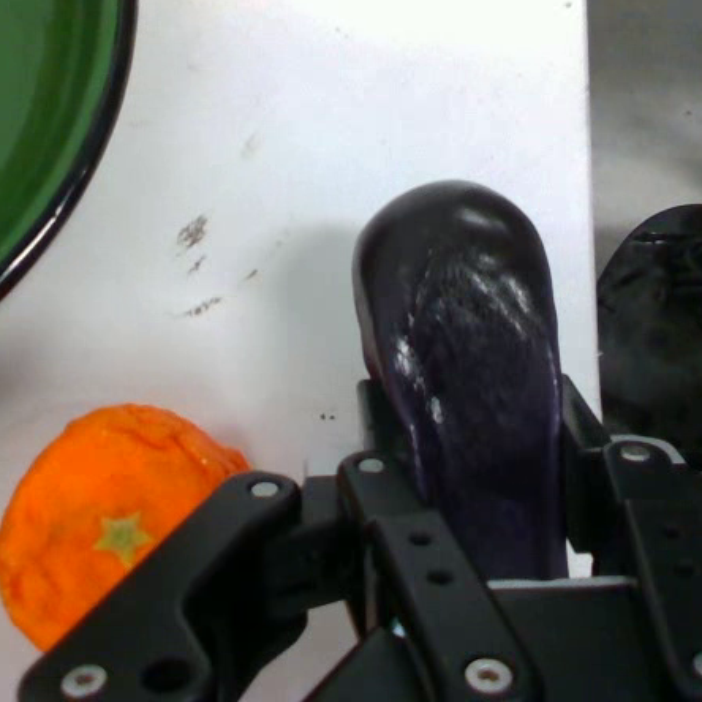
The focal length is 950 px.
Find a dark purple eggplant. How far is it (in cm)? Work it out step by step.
Pixel: (456, 307)
Edge pixels: (388, 396), (559, 370)
Apparent size = sqrt((559 - 388)^2 + (396 - 370)^2) = 173 px
Physical size ≈ 3.2 cm
Depth = focal length * physical size / apparent size = 950 * 3.2 / 173 = 17.6 cm
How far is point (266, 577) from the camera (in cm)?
14.2
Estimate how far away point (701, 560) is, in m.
0.113
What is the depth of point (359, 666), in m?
0.106
